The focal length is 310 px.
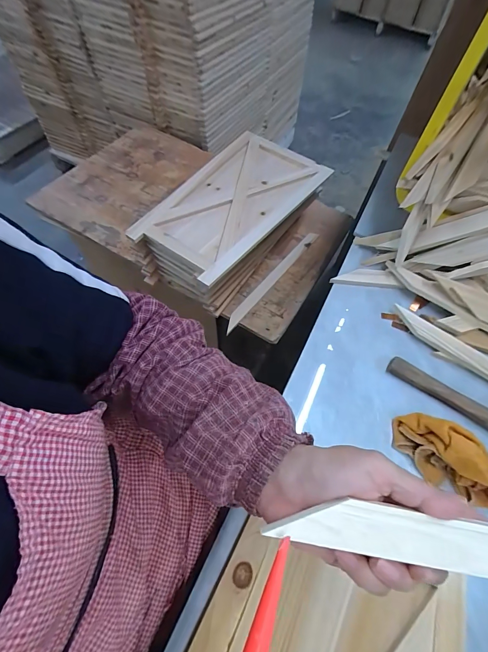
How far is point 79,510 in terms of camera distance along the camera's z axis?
0.21 metres

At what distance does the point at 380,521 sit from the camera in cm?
18.2

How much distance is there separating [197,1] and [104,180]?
560mm

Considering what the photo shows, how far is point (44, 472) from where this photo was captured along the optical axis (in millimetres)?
183

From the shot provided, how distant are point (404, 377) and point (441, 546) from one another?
0.26 meters

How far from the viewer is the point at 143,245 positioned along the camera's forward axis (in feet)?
2.23

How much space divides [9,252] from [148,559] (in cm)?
31.9

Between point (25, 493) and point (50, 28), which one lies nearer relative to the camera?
point (25, 493)

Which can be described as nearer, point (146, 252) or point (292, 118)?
point (146, 252)

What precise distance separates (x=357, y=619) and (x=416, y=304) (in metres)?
0.40

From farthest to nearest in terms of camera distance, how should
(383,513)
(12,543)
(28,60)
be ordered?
(28,60) → (383,513) → (12,543)

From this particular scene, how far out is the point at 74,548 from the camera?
0.20 metres

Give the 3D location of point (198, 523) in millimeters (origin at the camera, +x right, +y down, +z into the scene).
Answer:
(-55, 237, 371)

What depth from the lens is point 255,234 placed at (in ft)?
2.07

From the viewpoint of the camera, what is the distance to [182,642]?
281 mm

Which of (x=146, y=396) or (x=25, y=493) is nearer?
(x=25, y=493)

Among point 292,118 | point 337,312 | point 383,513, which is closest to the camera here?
point 383,513

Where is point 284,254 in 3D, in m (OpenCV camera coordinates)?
(0.114, -0.198, 0.857)

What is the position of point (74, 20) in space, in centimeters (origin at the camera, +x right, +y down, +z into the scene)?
(-56.4, -101.6, 102.8)

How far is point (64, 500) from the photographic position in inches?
7.65

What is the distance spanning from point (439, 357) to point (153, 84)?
1210 millimetres

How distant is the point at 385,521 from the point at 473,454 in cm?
22.0

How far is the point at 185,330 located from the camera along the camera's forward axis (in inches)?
11.40
